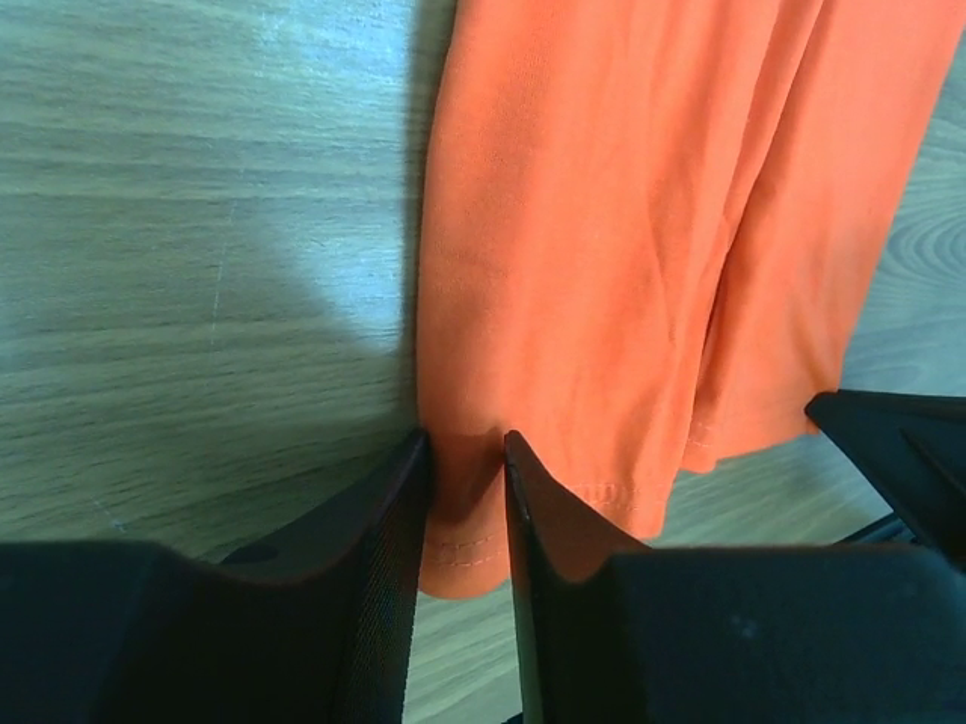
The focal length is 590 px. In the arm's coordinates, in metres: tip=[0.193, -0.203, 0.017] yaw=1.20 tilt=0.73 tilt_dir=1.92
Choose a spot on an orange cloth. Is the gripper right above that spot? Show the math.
Orange cloth: pixel (666, 180)
Where the gripper would land: (461, 443)
Offset right in the image ≈ 0.072 m
Offset up in the image ≈ 0.058 m
Image right, in the arm's axes = (cos(yaw), sin(yaw)) = (cos(1.20), sin(1.20)) = (0.362, 0.932)
Image up, in the arm's axes = (-sin(yaw), cos(yaw)) = (-0.932, 0.362)
Move = offset right · image right + offset up · image up = 0.072 · (0.362, 0.932) + 0.058 · (-0.932, 0.362) = (-0.028, 0.088) m
Target = tip + move = (0.193, -0.203) + (-0.028, 0.088) = (0.165, -0.115) m
Length of the move = √((-0.028)² + 0.088²) = 0.092 m
Lined up (within 0.02 m)? 0.092 ≥ 0.02, so no
